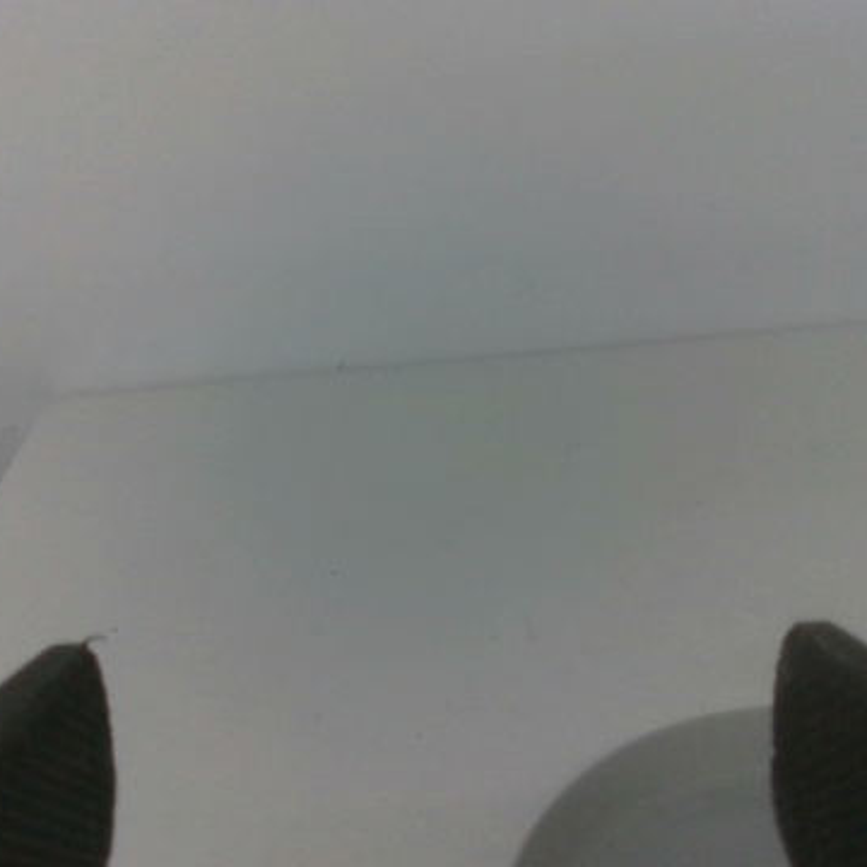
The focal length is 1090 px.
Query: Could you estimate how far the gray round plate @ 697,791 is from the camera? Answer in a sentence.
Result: It's 342mm away.
